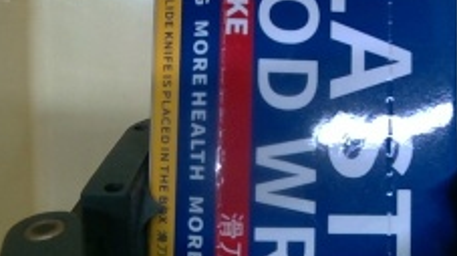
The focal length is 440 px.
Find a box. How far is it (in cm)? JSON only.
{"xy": [305, 93], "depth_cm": 7.7}
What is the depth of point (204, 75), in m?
0.077
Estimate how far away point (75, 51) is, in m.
0.239
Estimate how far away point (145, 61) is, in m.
0.246
